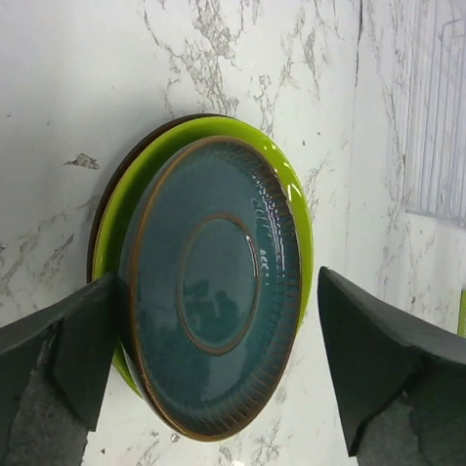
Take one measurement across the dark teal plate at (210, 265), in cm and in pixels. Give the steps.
Real span ≈ 13.3 cm
Edge pixels: (193, 143), (233, 432)
Apparent span = √((233 − 193)² + (432 − 143)²) = 292 px
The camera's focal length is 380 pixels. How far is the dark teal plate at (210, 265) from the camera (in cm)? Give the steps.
Distance from the camera = focal length × real span / apparent span = 380 × 13.3 / 292 = 17.3 cm
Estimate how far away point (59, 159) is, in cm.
16.9
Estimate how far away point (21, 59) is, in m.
0.157
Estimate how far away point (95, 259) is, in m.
0.151
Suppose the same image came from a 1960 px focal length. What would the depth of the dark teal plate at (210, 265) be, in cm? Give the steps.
Distance from the camera = focal length × real span / apparent span = 1960 × 13.3 / 292 = 89.3 cm
